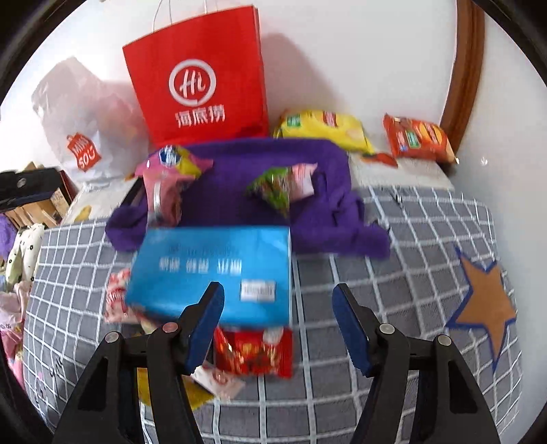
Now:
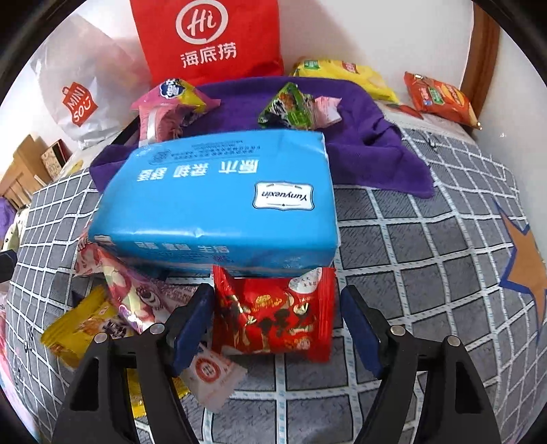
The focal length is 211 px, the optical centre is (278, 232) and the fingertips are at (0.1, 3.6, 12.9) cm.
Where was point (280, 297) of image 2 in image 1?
[258, 345]
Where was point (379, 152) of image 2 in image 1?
[337, 233]
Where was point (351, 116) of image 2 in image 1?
[325, 180]
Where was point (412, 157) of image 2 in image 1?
[367, 232]
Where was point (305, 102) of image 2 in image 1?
[281, 186]
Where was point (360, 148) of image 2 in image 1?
[322, 231]
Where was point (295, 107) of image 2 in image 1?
[273, 192]
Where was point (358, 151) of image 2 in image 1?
[320, 234]
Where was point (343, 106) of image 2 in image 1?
[319, 169]
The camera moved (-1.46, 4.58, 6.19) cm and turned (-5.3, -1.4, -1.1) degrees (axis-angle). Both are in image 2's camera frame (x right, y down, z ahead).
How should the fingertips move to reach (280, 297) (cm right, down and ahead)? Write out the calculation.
In image 1: (258, 345)
Lens distortion: too large to triangulate
Depth by eye ≈ 9.7 cm
Right of the camera = (x - centre x) * depth / focal length = (280 - 278) * 9.7 / 211 = 0.1 cm
Down from the camera = (y - centre y) * depth / focal length = (297 - 232) * 9.7 / 211 = 3.0 cm
From the fingertips = (right, down, depth) - fingertips = (0.1, 3.0, 9.7) - (0.1, 3.6, 12.9) = (0.0, -0.6, -3.2) cm
Between the fingers? maybe
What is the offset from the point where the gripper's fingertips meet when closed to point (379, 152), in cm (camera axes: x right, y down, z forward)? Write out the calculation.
In image 1: (337, 233)
Lens distortion: too large to triangulate
Depth by eye ≈ 14.4 cm
Right of the camera ≈ 8.0 cm
Down from the camera ≈ -6.3 cm
From the fingertips = (right, down, depth) - fingertips = (8.0, -6.3, 14.4) - (0.1, 3.6, 12.9) = (7.9, -9.9, 1.5) cm
Between the fingers? no
